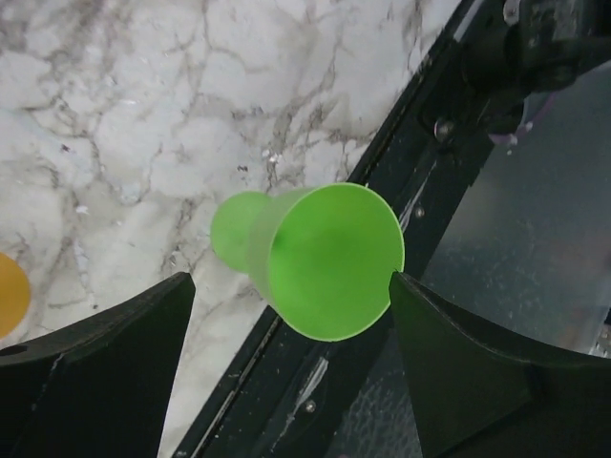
Distance of point column 296, row 172 from the lens? A rough figure will do. Answer: 0.36 meters
Give the depth of point column 132, row 322 relative to the camera. A rough figure will do. Answer: 0.10 meters
From the camera's point of view, is point column 463, row 326 or point column 186, row 248 farther away? Answer: Point column 186, row 248
Find the distance between point column 393, row 248 and point column 186, row 248. A rough figure will do. Answer: 0.19 meters
Can you tell how far point column 163, row 202 is from the camera? A rough figure will do. Answer: 0.31 meters
